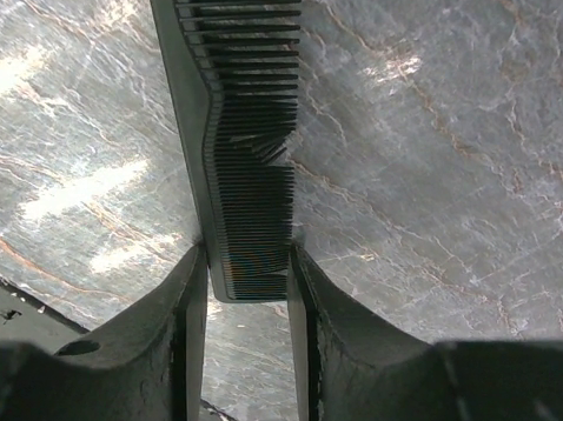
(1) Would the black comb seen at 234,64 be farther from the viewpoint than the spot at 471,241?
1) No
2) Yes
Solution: 1)
